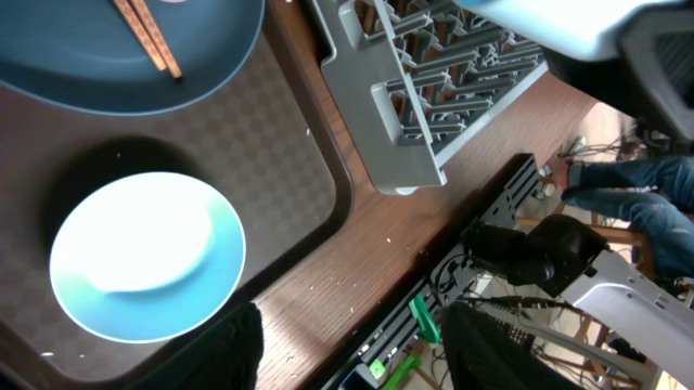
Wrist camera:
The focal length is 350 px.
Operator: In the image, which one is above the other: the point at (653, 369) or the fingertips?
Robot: The fingertips
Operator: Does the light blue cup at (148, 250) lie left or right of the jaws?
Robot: Left
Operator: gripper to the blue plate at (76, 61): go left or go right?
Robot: Left
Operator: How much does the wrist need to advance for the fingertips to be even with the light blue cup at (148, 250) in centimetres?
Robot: 15.8 centimetres
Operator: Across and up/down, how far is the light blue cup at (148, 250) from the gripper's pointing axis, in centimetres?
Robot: Left 15.9 centimetres; down 8.9 centimetres
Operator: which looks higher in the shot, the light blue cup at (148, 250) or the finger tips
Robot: The light blue cup at (148, 250)
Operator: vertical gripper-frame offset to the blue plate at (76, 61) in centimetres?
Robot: Up 5.0 centimetres
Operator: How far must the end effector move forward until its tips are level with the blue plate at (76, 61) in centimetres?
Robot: 18.4 centimetres
